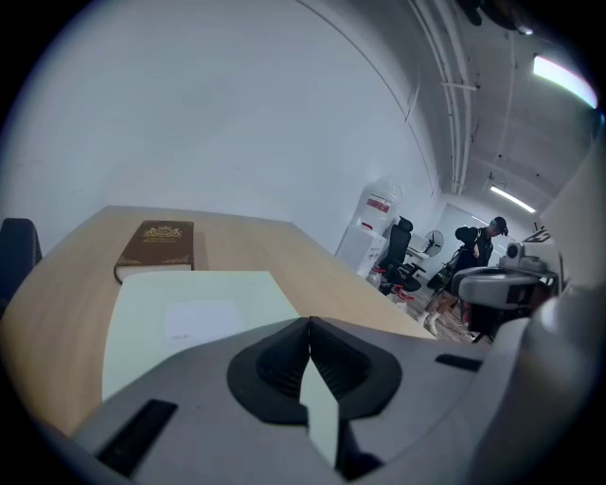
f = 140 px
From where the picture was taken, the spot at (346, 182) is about 100.9 centimeters away.
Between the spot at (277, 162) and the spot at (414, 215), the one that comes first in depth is the spot at (277, 162).
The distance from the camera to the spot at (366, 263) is 123.9 centimeters.
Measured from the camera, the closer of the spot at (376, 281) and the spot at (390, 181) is the spot at (390, 181).
